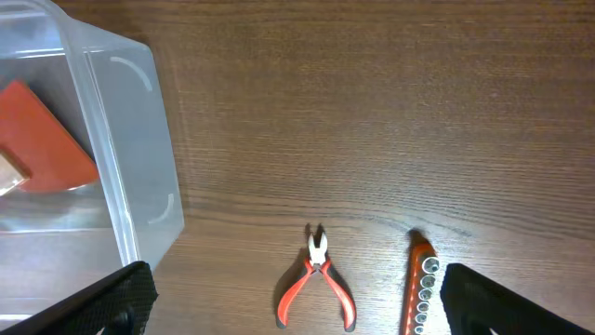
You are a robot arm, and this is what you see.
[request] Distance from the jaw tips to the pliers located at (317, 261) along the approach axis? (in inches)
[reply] Around 5.5 in.
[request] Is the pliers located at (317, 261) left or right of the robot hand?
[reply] Right.
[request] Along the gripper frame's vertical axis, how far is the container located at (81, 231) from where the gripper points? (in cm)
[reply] Down 10.7 cm.
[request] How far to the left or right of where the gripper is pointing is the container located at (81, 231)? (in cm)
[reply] Left 21.0 cm.
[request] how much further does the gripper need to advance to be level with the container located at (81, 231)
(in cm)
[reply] Around 16.6 cm.
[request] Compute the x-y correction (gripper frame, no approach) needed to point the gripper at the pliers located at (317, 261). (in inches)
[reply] Right 0.8 in, down 4.7 in.
